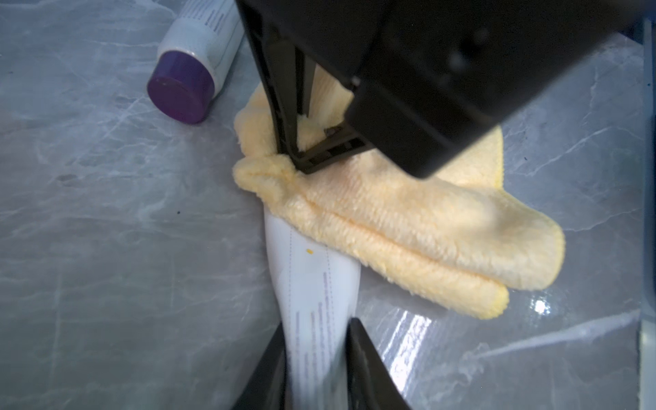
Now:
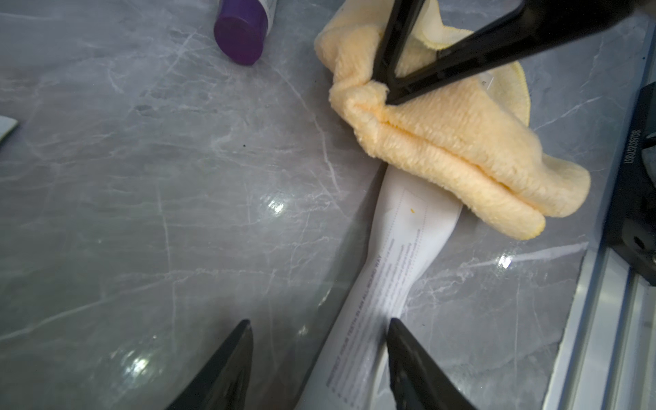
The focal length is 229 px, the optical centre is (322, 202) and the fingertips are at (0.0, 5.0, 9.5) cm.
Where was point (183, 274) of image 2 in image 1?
[67, 394]
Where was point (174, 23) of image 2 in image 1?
[122, 90]
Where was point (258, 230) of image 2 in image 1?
[181, 322]
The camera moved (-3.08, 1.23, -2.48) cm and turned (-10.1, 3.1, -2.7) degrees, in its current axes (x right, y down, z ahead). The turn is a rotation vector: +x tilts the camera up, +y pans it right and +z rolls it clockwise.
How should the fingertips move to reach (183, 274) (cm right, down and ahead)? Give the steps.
Match in image 1: (67, 394)
Lens distortion: small
Corrected for the turn = (67, 394) rotated by (10.1, -3.1, 2.7) degrees = (63, 331)
Shift in x = 63 - 183 = -120 px
Pixels from centre = 63 - 322 = -259 px
Depth = (focal length · move right - pixels from centre · move ahead) / shift = (229 · (-3.08) - (-259) · (-2.48)) / (-120) = (-705.32 - 642.32) / (-120) = -1347.64 / (-120) = 11.2 cm
Right of the camera ≈ -6.8 cm
Down from the camera ≈ 3.3 cm
Offset = (right, down, depth) - fingertips = (-6.8, 3.3, 11.2) - (0.0, 5.0, 9.5) = (-6.8, -1.7, 1.7) cm
Is that point where the fingertips would close? no
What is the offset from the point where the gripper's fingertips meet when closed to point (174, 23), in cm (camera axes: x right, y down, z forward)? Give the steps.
Match in image 1: (122, 90)
Lens distortion: small
Corrected for the turn = (122, 90) rotated by (10.1, -3.1, 2.7) degrees = (80, 14)
Shift in x = 80 - 174 = -94 px
Pixels from centre = 80 - 322 = -242 px
Depth = (focal length · move right - pixels from centre · move ahead) / shift = (229 · (-3.08) - (-242) · (-2.48)) / (-94) = (-705.32 - 600.16) / (-94) = -1305.48 / (-94) = 13.9 cm
Right of the camera ≈ -9.1 cm
Down from the camera ≈ -10.2 cm
Offset = (right, down, depth) - fingertips = (-9.1, -10.2, 13.9) - (0.0, 5.0, 9.5) = (-9.1, -15.2, 4.4) cm
Is that point where the fingertips would close? no
